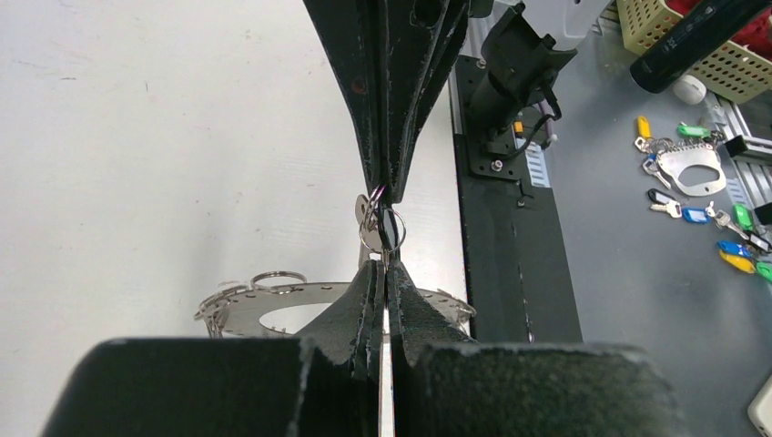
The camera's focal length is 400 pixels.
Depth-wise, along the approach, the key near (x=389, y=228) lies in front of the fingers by 0.02 m.
